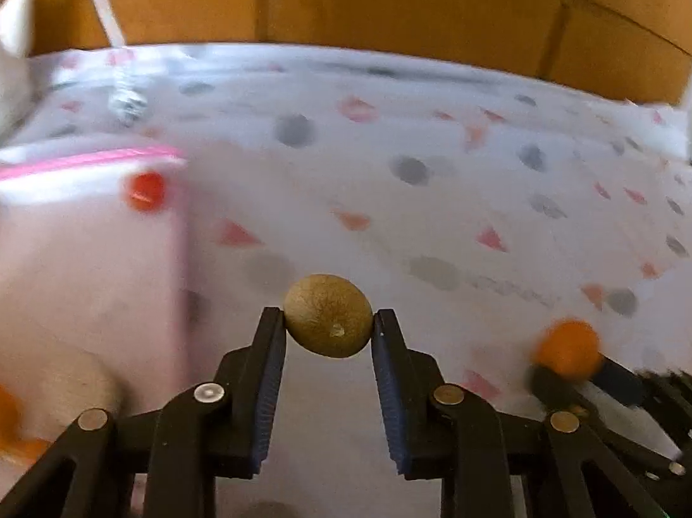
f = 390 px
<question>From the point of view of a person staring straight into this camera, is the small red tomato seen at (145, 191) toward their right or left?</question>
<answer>right</answer>
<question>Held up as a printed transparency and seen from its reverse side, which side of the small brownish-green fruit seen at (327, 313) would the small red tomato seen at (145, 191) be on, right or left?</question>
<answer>right</answer>
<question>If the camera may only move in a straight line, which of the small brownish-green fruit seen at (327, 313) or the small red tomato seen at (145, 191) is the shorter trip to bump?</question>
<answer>the small brownish-green fruit</answer>
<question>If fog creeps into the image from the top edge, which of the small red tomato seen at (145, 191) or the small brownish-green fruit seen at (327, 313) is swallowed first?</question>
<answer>the small red tomato</answer>
